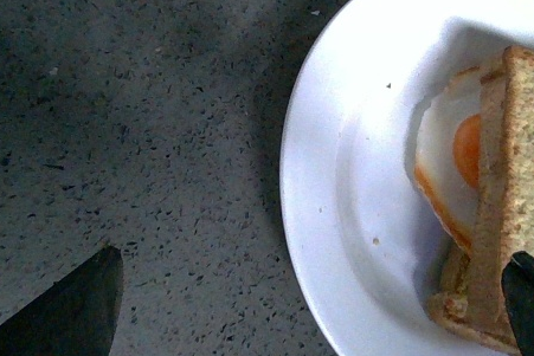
Looking at the image, is the plate seen at (366, 240) situated on the gripper's left or right? -> right
remaining gripper advance to the plate seen at (366, 240)? -> approx. 90 mm
